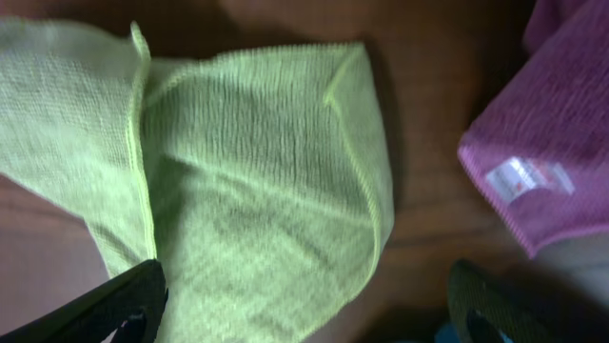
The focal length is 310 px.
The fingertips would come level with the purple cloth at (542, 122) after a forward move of five centimetres.
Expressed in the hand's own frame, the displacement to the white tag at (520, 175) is eleven centimetres to the right, zero centimetres up and seven centimetres forward.
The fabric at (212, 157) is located nine centimetres from the end effector's fingertips.
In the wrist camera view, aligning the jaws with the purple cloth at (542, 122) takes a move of nine centimetres to the right and four centimetres up.
